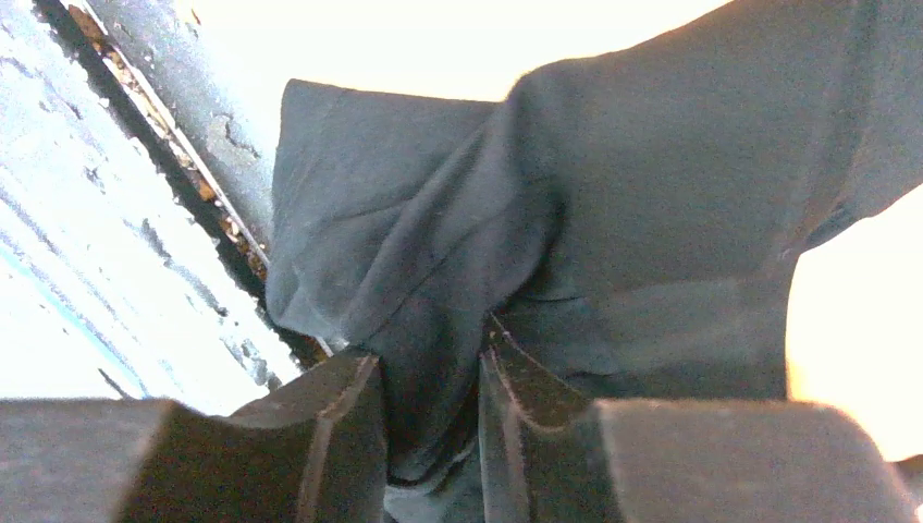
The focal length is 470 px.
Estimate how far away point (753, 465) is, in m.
0.032
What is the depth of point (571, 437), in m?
0.041
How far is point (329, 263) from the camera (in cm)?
13.6
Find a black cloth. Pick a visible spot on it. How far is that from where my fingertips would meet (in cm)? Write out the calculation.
Where the fingertips would meet: pixel (438, 320), depth ≈ 14.9 cm
Black cloth: pixel (604, 207), depth ≈ 14.1 cm
Ahead = object depth − fingertip depth = 14.1 − 14.9 = -0.8 cm
Right of the fingertips ≈ 5.0 cm
Down from the fingertips ≈ -3.5 cm
Distance = √(ahead² + right² + down²) = √((-0.8)² + 5.0² + (-3.5)²) = 6.2 cm
